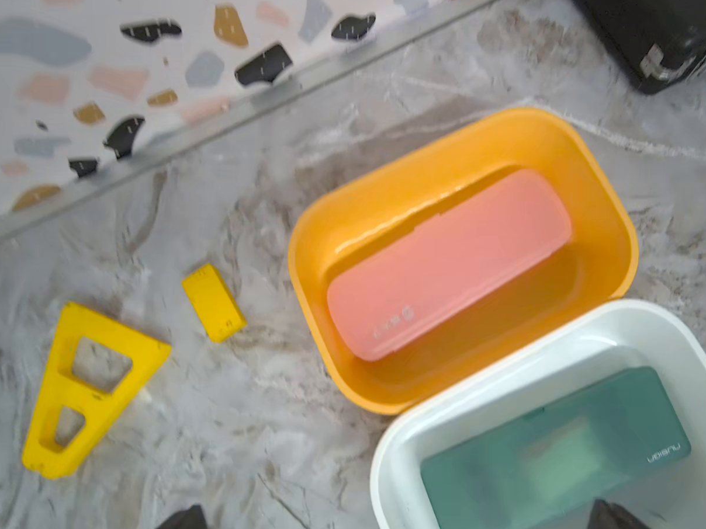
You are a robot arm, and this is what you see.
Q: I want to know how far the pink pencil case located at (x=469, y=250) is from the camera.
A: I'd say 332 mm.
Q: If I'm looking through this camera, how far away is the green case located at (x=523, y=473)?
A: Close to 297 mm.
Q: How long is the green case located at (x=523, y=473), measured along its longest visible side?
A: Estimated 194 mm.
